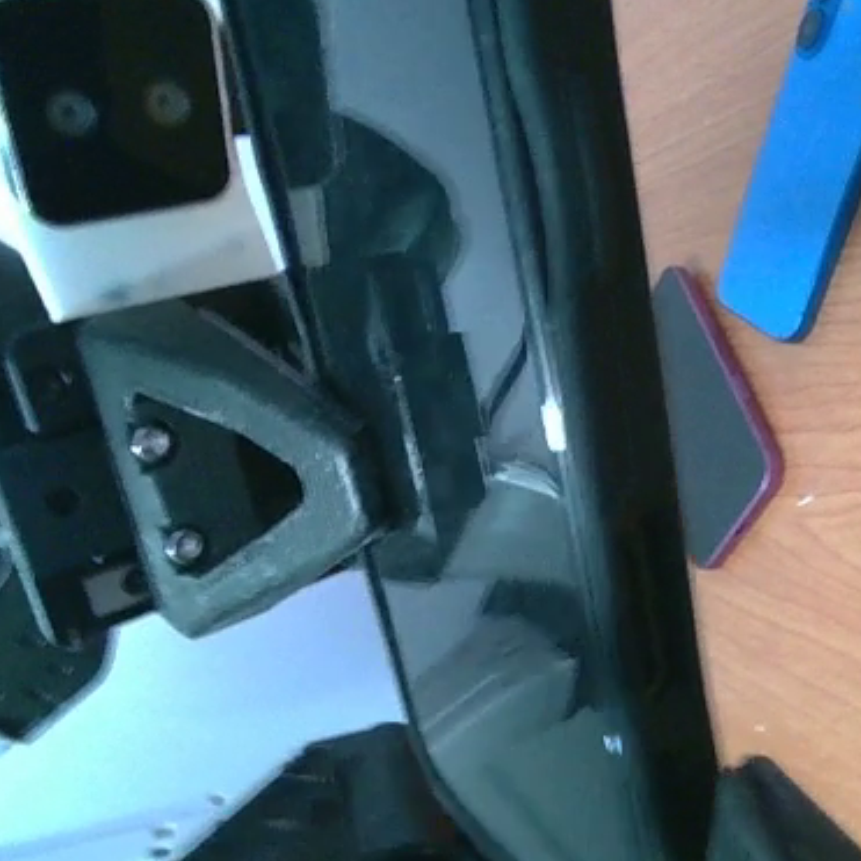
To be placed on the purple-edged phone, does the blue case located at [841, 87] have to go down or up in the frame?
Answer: down
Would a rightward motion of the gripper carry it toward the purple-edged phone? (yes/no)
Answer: yes
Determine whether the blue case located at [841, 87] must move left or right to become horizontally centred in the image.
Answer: left
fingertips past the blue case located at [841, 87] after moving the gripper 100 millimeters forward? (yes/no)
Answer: no
